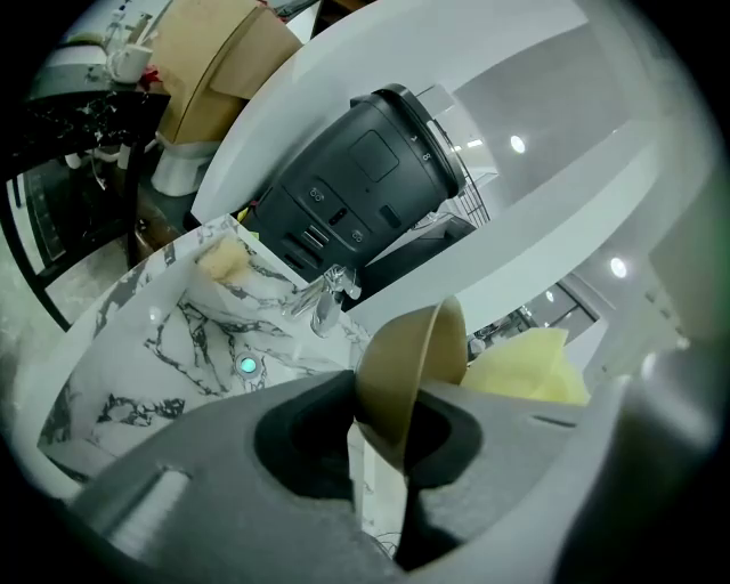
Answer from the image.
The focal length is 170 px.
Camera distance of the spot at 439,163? 52.3 centimetres
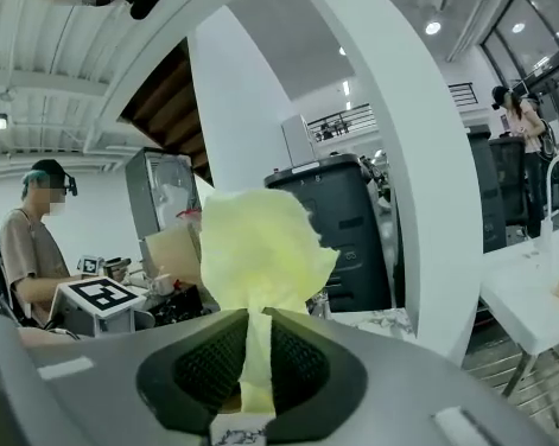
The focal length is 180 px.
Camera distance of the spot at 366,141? 466.8 centimetres
